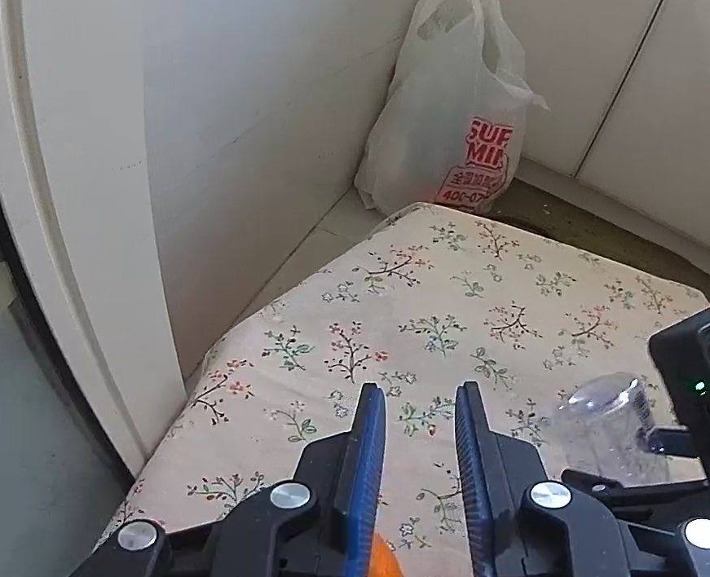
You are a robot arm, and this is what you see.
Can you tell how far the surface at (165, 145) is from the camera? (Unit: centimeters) It's roughly 39.6 centimeters from the lens.
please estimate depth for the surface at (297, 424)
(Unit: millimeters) Somewhere near 346 millimeters.
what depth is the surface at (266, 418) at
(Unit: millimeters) Depth: 345 millimeters.
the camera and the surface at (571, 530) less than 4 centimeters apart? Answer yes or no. no
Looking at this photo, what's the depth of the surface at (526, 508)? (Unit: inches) It's roughly 2.9 inches from the lens.
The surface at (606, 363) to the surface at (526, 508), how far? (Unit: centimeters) 40.9 centimeters
